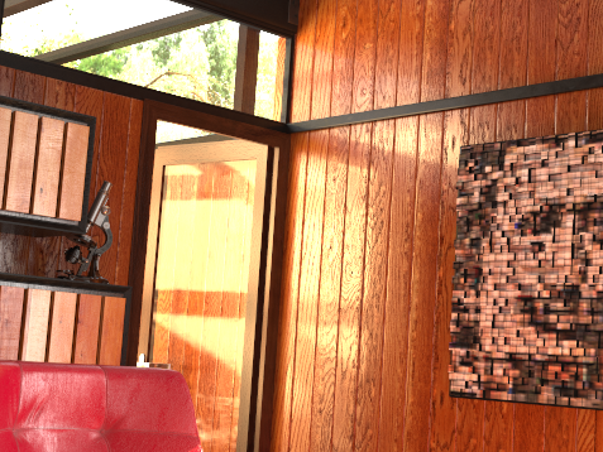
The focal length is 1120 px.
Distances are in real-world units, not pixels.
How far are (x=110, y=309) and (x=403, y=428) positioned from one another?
1.15 meters

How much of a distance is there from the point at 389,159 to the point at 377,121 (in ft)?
0.57

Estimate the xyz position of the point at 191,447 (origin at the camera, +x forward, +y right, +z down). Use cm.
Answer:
(272, -27, 53)

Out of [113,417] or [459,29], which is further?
[459,29]

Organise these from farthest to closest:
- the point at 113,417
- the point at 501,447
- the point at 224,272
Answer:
the point at 224,272 > the point at 501,447 > the point at 113,417

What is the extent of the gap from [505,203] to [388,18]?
1001mm

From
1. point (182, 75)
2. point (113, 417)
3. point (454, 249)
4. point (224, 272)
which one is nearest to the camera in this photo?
point (113, 417)

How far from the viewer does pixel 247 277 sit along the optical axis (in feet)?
15.3

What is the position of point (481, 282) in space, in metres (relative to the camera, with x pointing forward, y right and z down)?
(3.78, 0.60, 0.19)

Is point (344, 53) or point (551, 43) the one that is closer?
point (551, 43)

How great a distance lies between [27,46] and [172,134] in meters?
12.0

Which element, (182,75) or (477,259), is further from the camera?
(182,75)

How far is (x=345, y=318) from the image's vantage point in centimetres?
431

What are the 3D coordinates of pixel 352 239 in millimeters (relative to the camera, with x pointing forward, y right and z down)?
(4335, 195, 50)

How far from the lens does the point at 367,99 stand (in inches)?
172

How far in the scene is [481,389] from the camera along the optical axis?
12.3ft

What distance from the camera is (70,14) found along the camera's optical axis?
13.1ft

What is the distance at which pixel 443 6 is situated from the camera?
4.15 m

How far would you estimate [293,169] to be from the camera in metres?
4.63

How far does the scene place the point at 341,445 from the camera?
4.24 meters

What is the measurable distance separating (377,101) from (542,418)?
1398 millimetres

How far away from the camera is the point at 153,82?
423 centimetres

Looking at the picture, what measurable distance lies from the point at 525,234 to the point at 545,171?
8.6 inches
